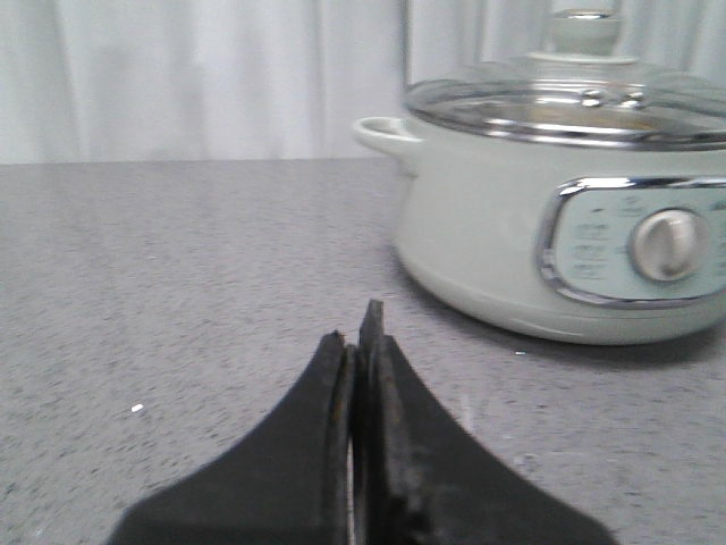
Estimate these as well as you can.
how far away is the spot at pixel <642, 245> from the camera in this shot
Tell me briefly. Approximately 0.286 meters.
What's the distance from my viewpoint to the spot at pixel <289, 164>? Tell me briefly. 0.756 meters from the camera.
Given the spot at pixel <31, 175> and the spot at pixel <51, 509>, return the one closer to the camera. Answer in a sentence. The closer one is the spot at pixel <51, 509>.
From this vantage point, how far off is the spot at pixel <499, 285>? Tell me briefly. 0.330 meters or so.
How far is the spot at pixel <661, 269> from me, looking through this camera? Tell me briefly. Close to 0.291 meters.
